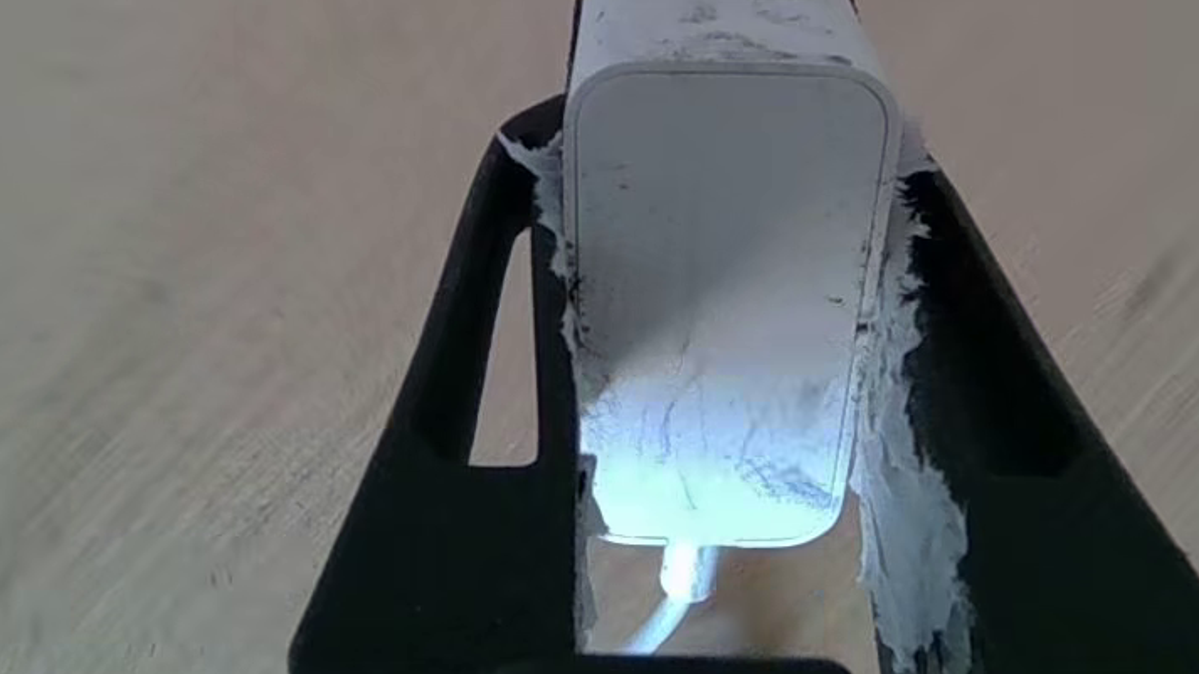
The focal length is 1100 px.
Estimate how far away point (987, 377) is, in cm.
8.8
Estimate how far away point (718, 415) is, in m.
0.11
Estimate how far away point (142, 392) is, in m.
0.23
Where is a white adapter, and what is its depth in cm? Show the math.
Location: (732, 116)
Edge pixels: (566, 224), (882, 237)
Apparent span = sqrt((882 - 566)^2 + (237 - 224)^2) = 316 px
Real span: about 2.9 cm
Distance from the camera = focal length * real span / apparent span = 1100 * 2.9 / 316 = 10.1 cm
